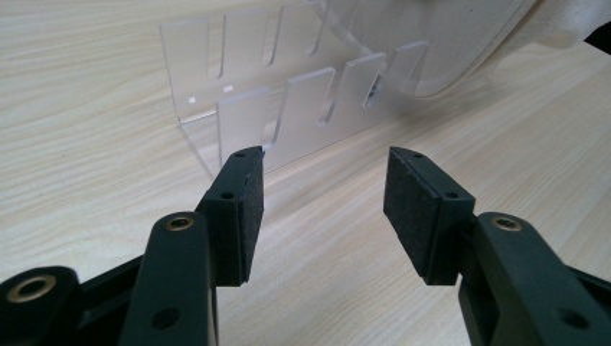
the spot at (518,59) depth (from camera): 356 mm
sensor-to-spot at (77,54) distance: 235 mm
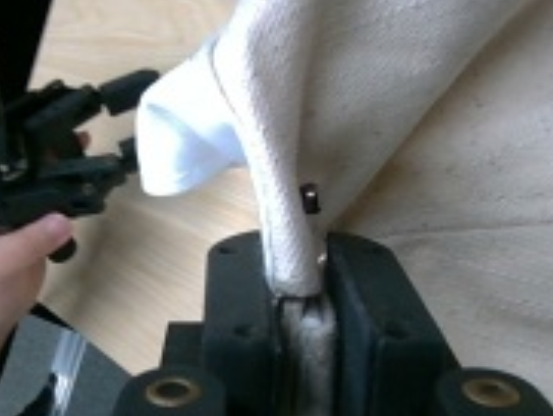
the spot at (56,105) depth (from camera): 420 mm
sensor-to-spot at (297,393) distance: 90 mm
